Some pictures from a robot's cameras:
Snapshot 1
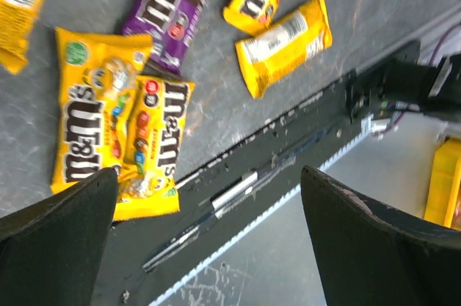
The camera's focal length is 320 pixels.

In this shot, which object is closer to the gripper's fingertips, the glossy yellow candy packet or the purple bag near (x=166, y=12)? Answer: purple bag
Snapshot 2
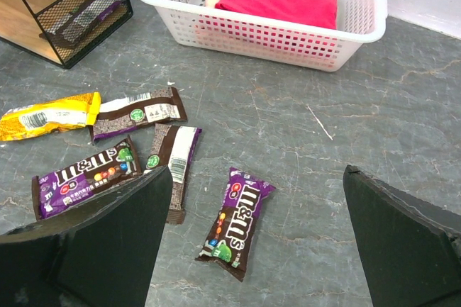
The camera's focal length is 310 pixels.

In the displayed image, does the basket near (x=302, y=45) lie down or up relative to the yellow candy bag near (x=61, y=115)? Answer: up
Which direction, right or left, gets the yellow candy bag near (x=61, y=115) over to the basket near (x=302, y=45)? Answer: right
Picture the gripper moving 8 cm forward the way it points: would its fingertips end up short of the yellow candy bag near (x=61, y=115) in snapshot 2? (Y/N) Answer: Y
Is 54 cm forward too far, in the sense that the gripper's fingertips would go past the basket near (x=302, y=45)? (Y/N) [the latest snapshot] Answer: Y
